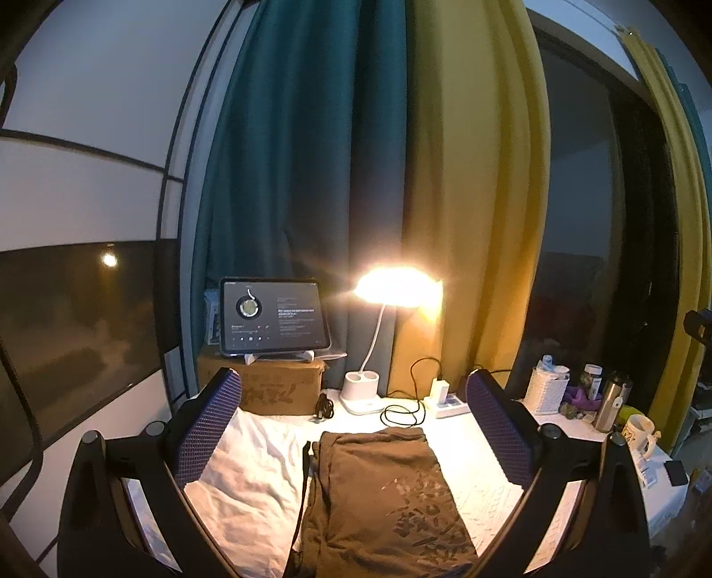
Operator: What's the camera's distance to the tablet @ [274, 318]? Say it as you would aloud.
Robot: Sixty centimetres.
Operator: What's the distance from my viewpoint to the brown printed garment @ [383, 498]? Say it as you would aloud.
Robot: Thirty-six centimetres.
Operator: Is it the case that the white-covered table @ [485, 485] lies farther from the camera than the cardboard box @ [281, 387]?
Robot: No.
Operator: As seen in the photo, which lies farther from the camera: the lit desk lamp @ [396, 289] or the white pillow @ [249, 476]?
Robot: The lit desk lamp.
